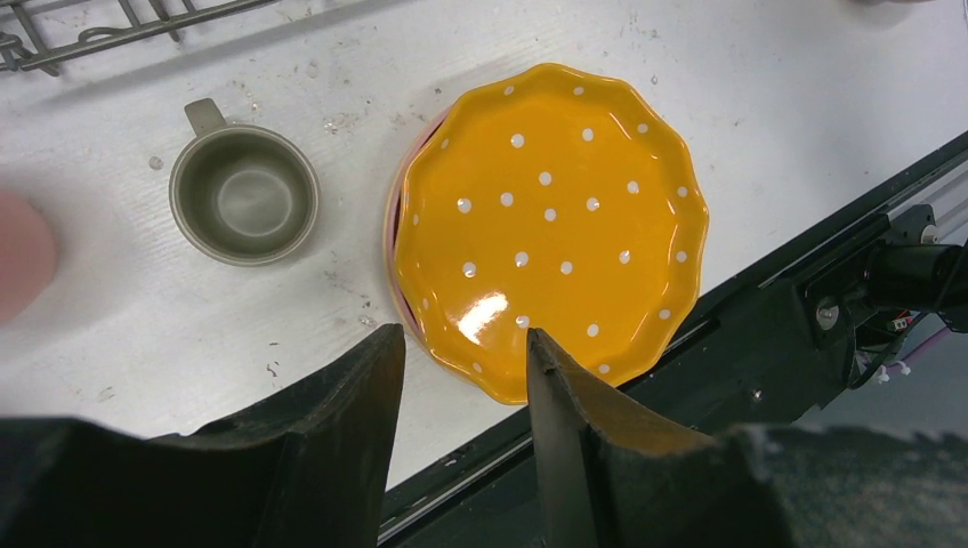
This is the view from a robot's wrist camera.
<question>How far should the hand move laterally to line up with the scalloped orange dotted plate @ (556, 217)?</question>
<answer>Right 49 millimetres</answer>
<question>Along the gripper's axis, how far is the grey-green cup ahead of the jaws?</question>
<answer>129 millimetres</answer>
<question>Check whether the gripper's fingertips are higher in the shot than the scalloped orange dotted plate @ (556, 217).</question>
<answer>No</answer>
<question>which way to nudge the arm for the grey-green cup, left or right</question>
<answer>Left</answer>
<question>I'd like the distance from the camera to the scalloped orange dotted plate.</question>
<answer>297 millimetres</answer>
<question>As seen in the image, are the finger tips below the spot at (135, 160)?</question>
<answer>Yes</answer>
